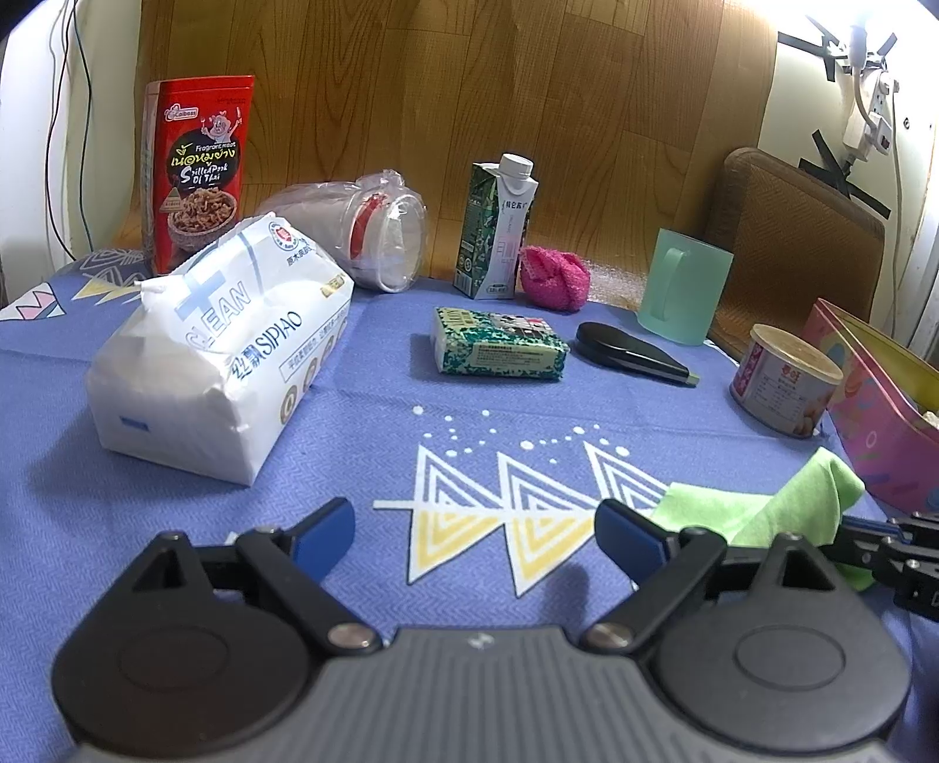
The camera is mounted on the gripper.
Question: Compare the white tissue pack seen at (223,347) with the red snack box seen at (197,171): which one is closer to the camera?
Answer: white tissue pack

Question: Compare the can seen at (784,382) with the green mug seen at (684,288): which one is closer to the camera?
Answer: can

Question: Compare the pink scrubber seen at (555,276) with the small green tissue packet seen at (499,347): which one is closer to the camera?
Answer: small green tissue packet

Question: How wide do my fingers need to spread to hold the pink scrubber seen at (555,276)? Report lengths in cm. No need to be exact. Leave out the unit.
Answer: 7

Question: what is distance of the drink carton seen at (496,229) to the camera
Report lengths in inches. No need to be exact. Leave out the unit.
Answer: 14

